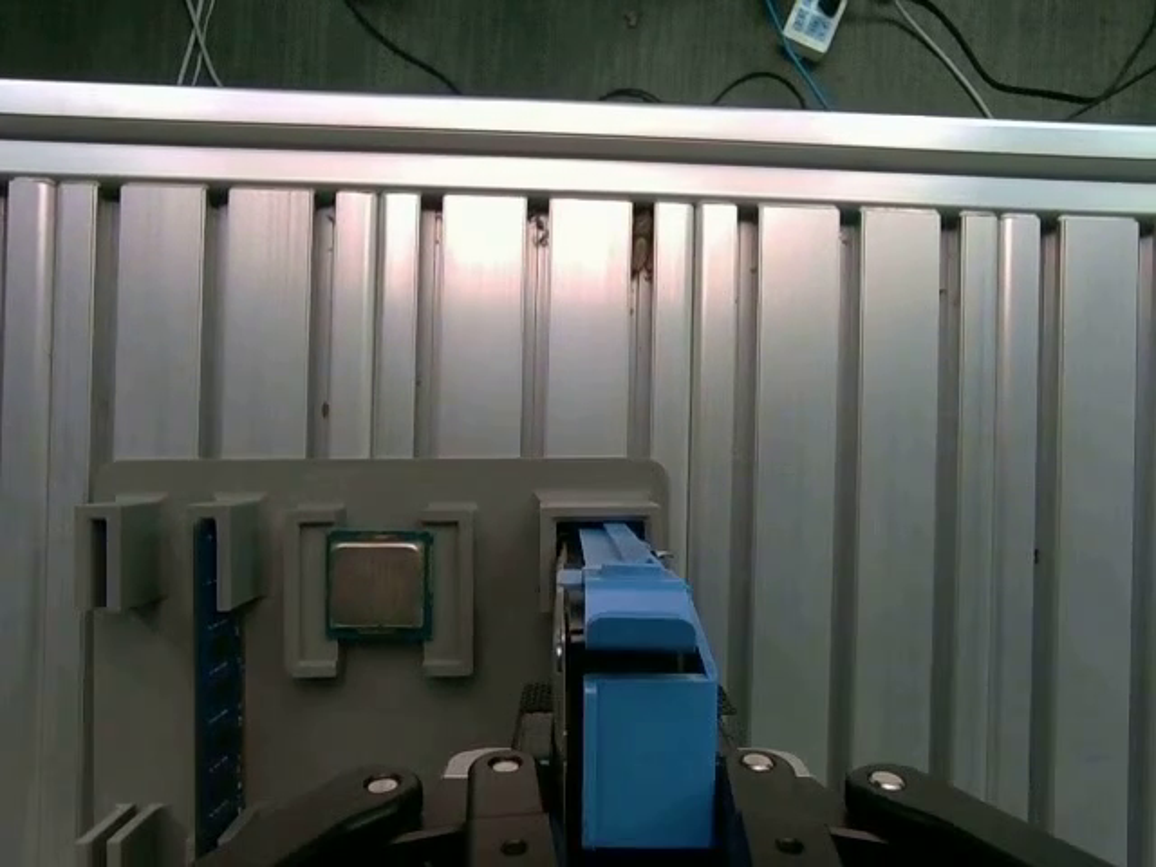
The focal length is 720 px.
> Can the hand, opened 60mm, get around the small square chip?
yes
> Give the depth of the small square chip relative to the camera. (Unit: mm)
246
